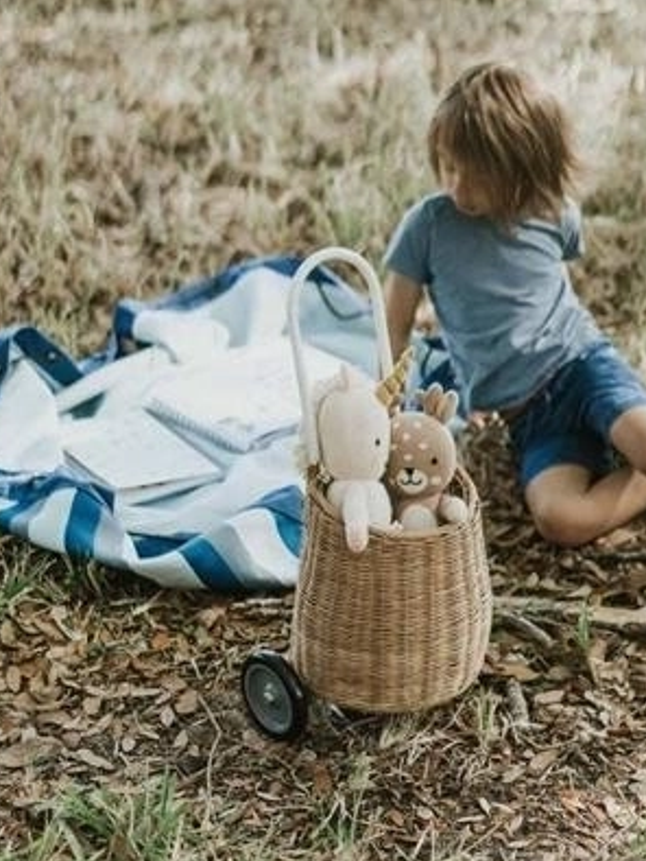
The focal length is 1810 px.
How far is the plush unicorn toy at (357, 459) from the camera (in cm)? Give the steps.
Opposite edges: (352, 368), (355, 552)
True span: about 29.6 cm
Span in pixels = sqrt((355 - 352)^2 + (552 - 368)^2) = 184 px
Distance = focal length * true span / span in pixels = 1810 * 29.6 / 184 = 291.2 cm
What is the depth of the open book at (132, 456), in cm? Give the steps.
Opposite edges: (64, 443), (218, 475)
True span: about 34.0 cm
Span in pixels = sqrt((218 - 64)^2 + (475 - 443)^2) = 157 px
Distance = focal length * true span / span in pixels = 1810 * 34.0 / 157 = 392.0 cm
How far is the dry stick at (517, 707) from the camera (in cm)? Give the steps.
Opposite edges: (513, 679), (522, 730)
True span: about 9.1 cm
Span in pixels = sqrt((522 - 513)^2 + (730 - 679)^2) = 52 px
Distance = focal length * true span / span in pixels = 1810 * 9.1 / 52 = 316.8 cm
